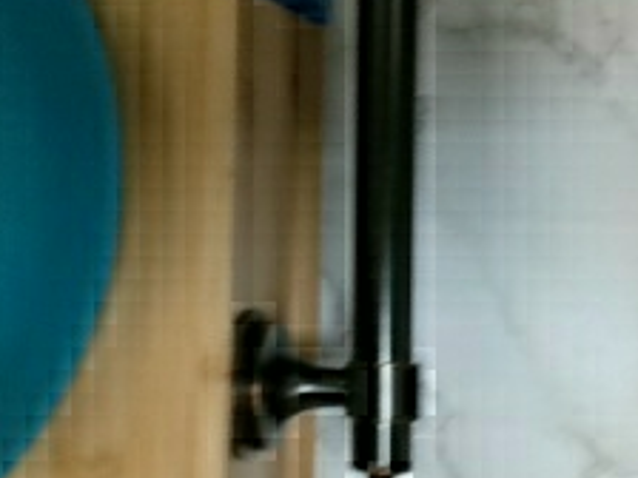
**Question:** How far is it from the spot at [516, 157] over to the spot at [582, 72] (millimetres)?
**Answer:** I get 45 mm.

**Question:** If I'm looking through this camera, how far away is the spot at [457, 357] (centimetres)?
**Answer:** About 37.0 cm from the camera.

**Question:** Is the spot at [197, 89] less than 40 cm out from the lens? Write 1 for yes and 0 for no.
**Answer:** 1

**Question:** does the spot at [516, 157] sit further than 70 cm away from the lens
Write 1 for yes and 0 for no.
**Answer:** 0

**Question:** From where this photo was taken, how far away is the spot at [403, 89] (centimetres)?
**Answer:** Depth: 29.5 cm.

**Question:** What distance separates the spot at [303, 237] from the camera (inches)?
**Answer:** Approximately 14.6 in.

